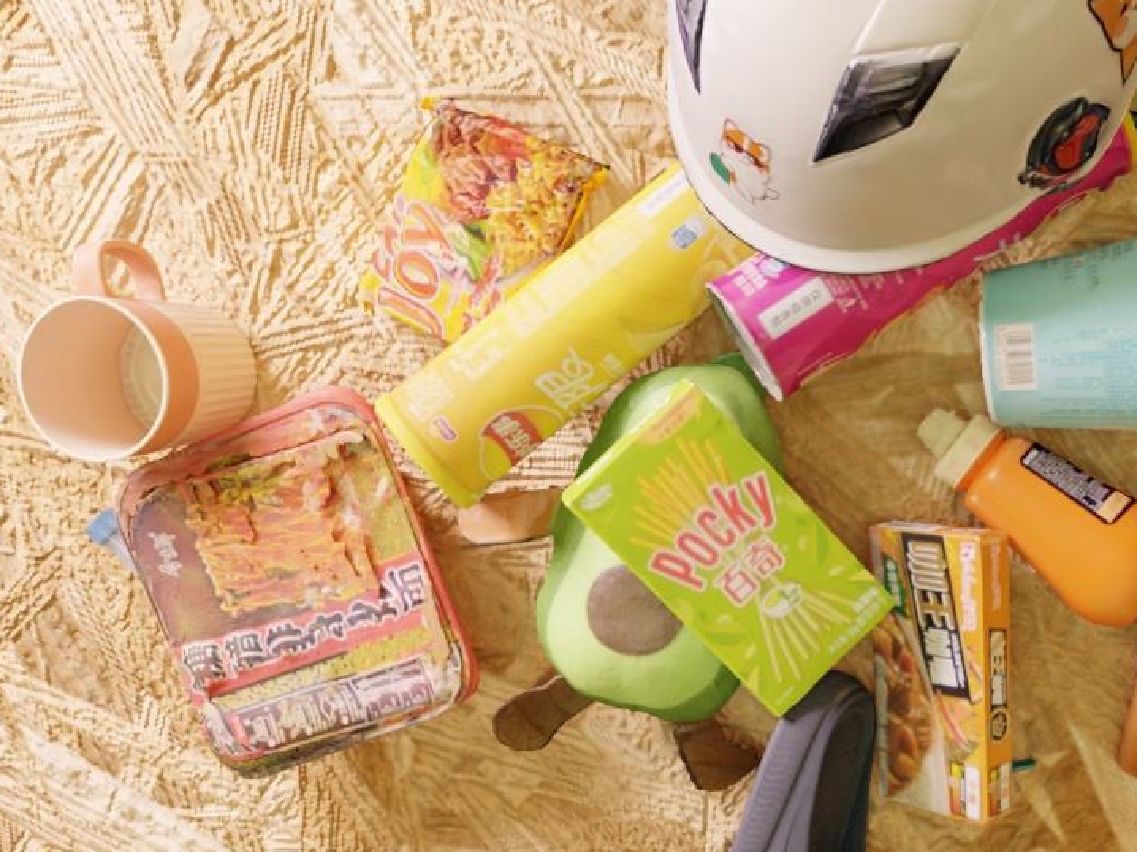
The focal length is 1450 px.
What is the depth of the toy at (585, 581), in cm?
77.2
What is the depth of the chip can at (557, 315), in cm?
74.2
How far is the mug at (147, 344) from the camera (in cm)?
78.3
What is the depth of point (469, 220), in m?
0.76
